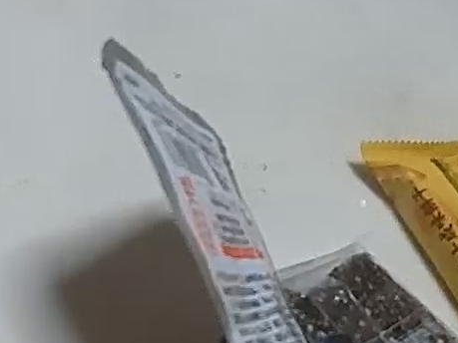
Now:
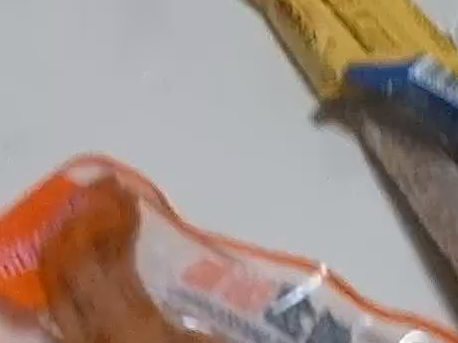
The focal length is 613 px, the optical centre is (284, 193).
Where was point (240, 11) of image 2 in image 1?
[366, 200]
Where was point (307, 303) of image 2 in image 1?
out of view
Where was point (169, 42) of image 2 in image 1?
[301, 251]
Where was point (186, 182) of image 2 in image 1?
out of view
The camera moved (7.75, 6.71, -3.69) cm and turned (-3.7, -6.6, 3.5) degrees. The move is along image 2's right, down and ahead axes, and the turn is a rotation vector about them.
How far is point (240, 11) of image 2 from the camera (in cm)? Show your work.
Match in image 1: (366, 200)
Lens distortion: too large to triangulate
Depth by eye ≈ 26.9 cm
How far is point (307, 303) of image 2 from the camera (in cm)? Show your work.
Match in image 1: out of view, so can't triangulate
Depth by eye ≈ 15.9 cm
